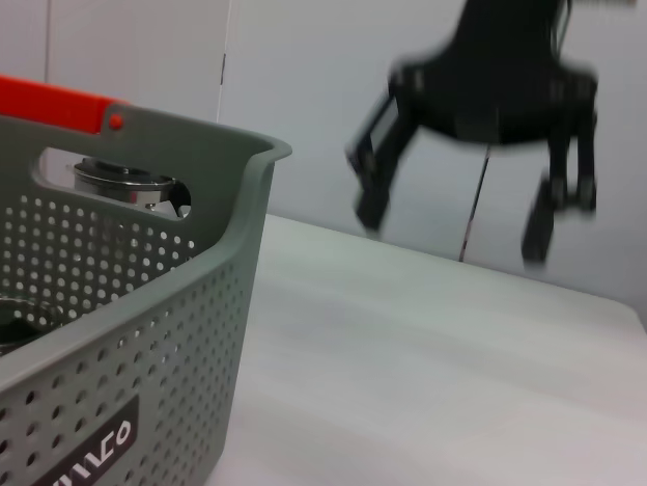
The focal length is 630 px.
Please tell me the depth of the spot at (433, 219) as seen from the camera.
Roughly 855 millimeters from the viewpoint.
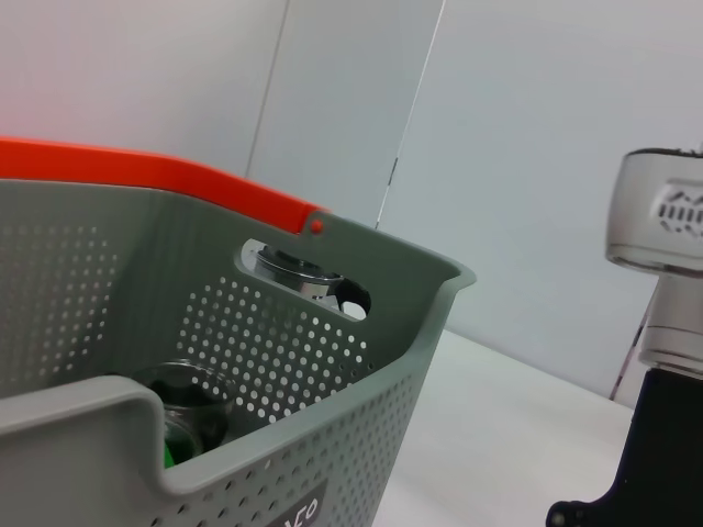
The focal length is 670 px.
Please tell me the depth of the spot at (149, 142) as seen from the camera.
Roughly 516 millimeters from the viewpoint.
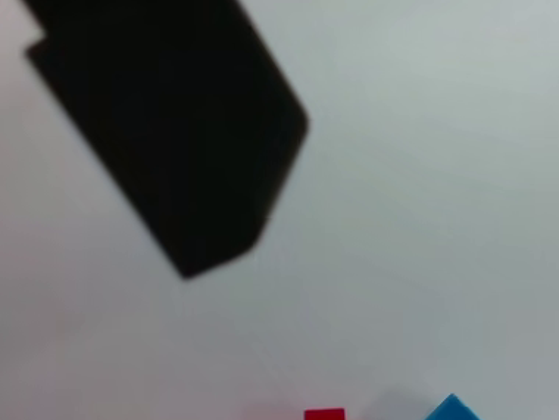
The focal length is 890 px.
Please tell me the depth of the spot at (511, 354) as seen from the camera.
Roughly 211 millimeters from the viewpoint.
